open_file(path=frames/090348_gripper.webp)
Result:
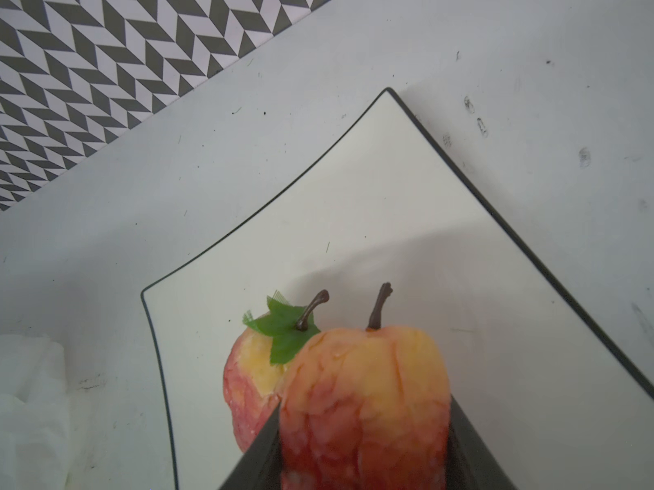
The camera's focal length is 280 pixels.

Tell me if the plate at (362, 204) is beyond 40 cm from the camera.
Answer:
No.
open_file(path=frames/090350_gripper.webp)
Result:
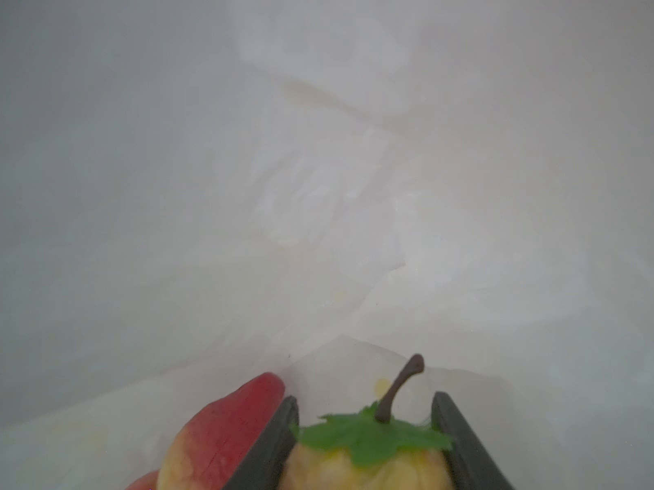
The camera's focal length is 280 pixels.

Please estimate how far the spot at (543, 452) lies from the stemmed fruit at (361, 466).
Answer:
12.5 cm.
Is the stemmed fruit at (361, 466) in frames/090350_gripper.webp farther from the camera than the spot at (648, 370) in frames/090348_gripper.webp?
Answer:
No.
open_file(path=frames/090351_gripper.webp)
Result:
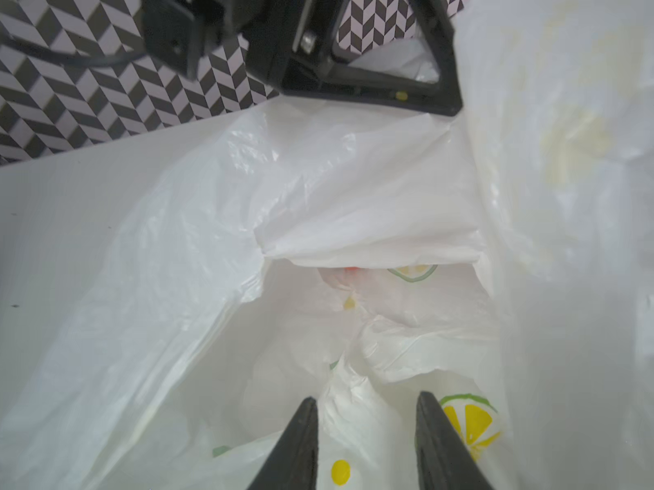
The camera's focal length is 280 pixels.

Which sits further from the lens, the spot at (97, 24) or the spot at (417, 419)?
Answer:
The spot at (97, 24).
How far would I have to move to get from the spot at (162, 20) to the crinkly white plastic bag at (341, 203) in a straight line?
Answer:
8.1 cm.
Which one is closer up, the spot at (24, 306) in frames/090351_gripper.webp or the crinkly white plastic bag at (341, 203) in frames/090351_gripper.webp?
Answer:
The crinkly white plastic bag at (341, 203) in frames/090351_gripper.webp.
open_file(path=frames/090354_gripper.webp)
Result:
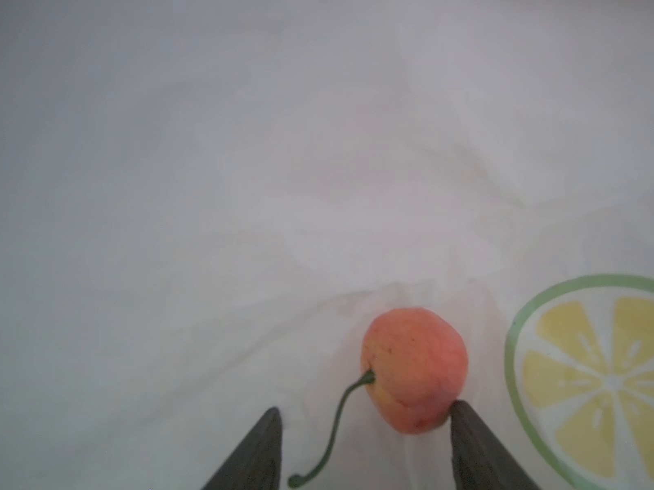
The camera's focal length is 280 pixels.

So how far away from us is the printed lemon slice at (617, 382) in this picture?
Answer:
9.9 cm.
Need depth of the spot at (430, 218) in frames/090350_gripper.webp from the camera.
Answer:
21.8 cm.
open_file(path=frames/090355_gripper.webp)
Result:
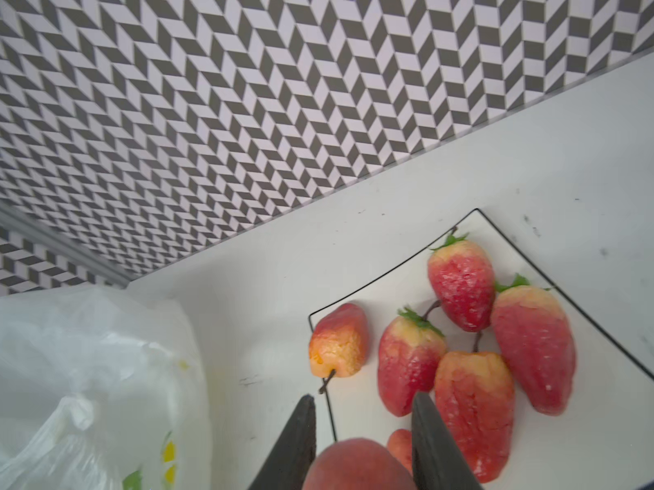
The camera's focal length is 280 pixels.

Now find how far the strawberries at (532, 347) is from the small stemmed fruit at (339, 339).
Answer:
13.5 cm.
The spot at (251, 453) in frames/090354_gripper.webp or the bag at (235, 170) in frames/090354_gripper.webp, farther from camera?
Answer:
The bag at (235, 170) in frames/090354_gripper.webp.
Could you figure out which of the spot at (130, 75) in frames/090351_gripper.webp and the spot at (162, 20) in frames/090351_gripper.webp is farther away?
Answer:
The spot at (130, 75) in frames/090351_gripper.webp.
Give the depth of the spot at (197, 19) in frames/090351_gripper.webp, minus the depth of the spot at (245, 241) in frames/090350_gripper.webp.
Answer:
-16.4 cm.
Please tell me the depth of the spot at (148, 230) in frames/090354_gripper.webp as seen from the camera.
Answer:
21.1 cm.
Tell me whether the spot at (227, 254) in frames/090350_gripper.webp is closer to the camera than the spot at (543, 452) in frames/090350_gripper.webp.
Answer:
No.
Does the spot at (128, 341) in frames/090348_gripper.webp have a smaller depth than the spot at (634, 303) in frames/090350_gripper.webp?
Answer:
No.
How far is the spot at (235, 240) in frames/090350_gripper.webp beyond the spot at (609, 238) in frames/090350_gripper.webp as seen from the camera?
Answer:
9.2 cm.
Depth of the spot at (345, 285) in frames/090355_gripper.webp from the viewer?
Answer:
33.2 cm.
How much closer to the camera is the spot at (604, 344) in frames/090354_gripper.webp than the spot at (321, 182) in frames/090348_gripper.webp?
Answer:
8.2 cm.
